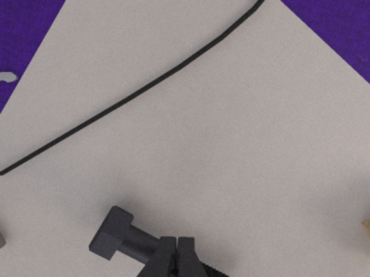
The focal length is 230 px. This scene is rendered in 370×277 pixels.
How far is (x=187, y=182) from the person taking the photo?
0.17 meters

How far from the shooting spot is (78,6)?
145 millimetres

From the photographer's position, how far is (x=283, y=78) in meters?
0.15

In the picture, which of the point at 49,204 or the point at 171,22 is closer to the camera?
the point at 171,22

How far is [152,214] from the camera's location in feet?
0.59

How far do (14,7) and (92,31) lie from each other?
0.05 meters

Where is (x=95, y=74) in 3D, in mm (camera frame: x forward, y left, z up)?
(155, 60, 43)

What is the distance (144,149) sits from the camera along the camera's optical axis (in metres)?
0.17

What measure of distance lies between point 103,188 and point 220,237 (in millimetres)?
100

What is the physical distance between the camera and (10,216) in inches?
7.17

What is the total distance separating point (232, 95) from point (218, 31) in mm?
42

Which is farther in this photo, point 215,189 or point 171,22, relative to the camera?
point 215,189

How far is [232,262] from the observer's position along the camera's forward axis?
0.19 m

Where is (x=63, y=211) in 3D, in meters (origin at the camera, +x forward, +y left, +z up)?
(0.181, 0.095, -0.057)

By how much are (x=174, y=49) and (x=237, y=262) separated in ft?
0.57

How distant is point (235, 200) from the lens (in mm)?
177
